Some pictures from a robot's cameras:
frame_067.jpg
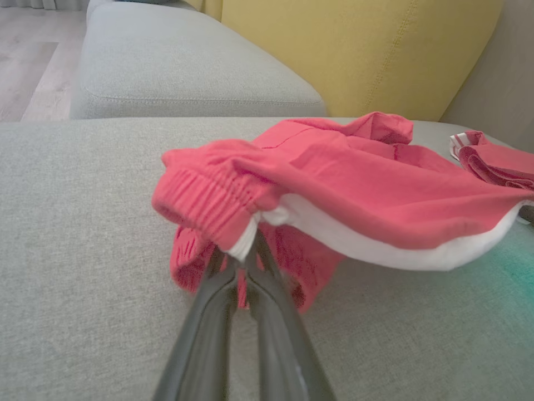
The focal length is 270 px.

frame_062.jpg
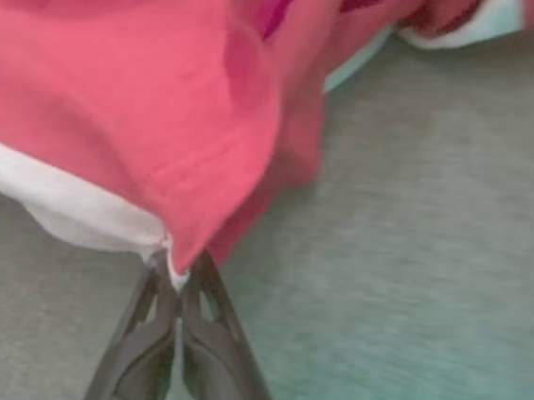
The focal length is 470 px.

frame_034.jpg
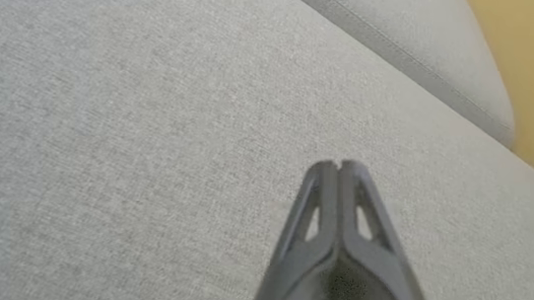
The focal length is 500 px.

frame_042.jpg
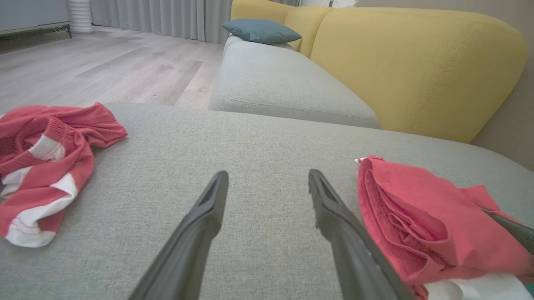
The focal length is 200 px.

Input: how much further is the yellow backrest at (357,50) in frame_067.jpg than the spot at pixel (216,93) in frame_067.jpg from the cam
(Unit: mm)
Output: 101
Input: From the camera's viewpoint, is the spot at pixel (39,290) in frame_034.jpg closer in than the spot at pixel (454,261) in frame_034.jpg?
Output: yes
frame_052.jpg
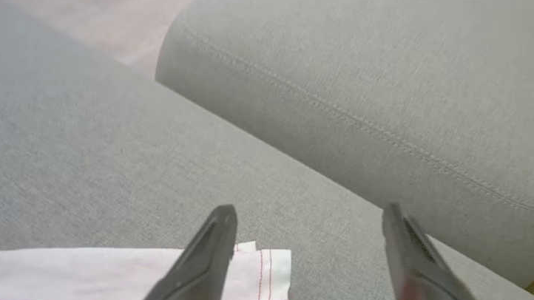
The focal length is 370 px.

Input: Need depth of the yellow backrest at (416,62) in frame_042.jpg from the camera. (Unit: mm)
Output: 604
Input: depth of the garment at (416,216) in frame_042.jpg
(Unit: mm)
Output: 176
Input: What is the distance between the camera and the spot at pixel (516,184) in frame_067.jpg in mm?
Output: 319
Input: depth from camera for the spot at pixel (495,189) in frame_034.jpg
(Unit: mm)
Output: 405
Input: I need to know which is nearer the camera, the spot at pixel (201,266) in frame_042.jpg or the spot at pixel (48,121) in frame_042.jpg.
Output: spot at pixel (201,266) in frame_042.jpg
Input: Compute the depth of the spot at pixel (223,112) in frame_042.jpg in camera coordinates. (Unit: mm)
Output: 417
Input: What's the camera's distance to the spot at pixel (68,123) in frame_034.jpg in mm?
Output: 215
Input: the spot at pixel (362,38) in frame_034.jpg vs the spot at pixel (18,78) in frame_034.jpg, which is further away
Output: spot at pixel (362,38) in frame_034.jpg
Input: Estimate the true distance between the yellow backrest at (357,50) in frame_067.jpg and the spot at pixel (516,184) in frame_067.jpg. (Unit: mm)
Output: 464
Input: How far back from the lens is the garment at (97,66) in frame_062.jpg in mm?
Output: 140
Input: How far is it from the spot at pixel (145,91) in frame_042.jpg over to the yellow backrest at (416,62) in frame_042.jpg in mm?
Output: 1457
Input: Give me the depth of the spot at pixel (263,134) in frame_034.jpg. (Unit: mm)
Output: 277
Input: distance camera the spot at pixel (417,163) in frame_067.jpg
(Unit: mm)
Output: 259
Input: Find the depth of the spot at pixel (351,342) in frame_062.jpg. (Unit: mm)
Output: 106
